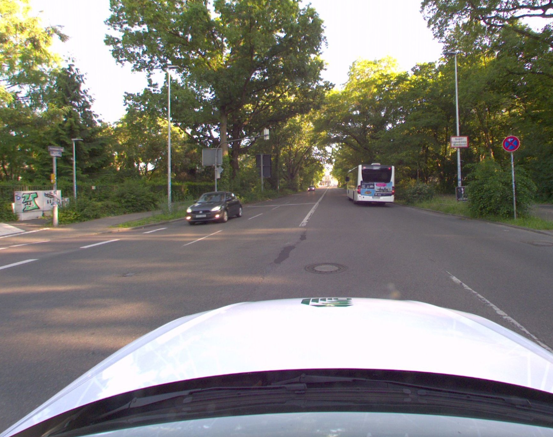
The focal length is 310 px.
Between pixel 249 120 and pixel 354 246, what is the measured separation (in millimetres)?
26531

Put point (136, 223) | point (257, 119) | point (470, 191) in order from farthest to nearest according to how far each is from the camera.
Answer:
1. point (257, 119)
2. point (136, 223)
3. point (470, 191)

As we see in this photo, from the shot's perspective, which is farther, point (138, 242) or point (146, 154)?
point (146, 154)

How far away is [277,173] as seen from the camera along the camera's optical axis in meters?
49.8

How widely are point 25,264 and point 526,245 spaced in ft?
37.8

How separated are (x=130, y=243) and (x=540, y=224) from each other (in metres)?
13.1

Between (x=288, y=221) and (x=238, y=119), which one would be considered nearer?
(x=288, y=221)

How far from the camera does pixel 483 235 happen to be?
8321 mm

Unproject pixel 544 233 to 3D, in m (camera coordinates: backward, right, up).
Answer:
(-8.16, 7.90, -0.50)

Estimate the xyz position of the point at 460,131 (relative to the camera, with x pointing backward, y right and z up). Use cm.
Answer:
(-3442, 2278, 1055)

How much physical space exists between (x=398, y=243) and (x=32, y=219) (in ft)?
62.4

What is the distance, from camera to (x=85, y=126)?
2562 centimetres

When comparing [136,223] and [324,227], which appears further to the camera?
[136,223]

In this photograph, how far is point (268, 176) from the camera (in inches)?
1618

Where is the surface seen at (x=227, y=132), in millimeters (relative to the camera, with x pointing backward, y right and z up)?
(-31409, -4701, 8556)

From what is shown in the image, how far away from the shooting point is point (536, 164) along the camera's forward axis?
16.6 meters

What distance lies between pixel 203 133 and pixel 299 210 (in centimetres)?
1696

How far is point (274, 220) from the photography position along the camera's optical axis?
14244 mm

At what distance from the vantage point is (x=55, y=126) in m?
23.0

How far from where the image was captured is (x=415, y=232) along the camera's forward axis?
9329 millimetres

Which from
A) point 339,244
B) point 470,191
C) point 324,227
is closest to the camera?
point 339,244

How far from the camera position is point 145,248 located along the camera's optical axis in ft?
29.9

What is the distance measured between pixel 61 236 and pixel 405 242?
12.8 metres
